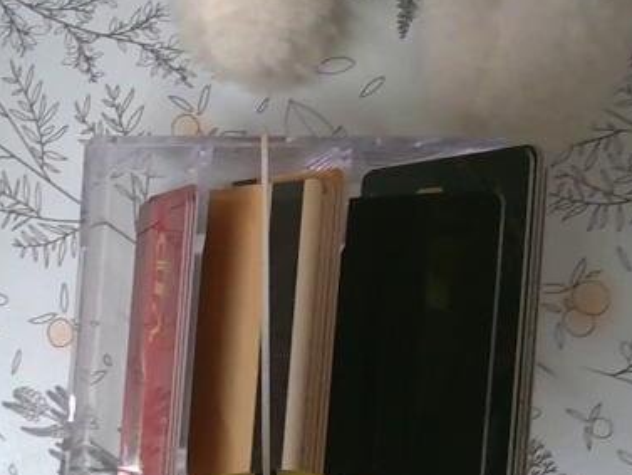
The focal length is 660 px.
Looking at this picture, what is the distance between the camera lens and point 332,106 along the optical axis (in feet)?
0.662

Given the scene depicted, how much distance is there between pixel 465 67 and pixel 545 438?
0.349 ft

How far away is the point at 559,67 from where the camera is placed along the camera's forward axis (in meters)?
0.158

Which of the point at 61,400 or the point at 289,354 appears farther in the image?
the point at 61,400

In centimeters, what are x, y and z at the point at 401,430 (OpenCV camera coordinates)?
(1.7, 4.0, 13.6)

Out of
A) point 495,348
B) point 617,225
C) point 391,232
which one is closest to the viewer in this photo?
point 495,348

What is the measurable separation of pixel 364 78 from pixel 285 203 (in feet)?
0.235

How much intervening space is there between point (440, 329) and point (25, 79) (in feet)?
0.529

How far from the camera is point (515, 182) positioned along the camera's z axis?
125mm

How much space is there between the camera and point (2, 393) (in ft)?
0.678

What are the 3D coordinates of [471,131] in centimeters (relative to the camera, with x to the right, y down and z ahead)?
(4.0, -2.7, 17.3)

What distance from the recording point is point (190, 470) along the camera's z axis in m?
0.155

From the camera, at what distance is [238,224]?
15.3 centimetres

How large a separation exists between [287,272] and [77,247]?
0.095 m

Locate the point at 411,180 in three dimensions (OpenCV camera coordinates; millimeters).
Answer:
(21, -12, 147)

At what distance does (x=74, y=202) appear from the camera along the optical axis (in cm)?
20.8

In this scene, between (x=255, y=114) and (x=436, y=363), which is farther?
(x=255, y=114)

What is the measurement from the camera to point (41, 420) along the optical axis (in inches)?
8.07

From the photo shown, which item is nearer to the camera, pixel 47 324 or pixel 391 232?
pixel 391 232

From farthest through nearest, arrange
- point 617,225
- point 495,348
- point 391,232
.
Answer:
point 617,225, point 391,232, point 495,348

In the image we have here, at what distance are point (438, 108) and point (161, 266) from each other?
0.083 meters

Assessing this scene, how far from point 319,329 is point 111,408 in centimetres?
9.8

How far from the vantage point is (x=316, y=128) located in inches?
7.95
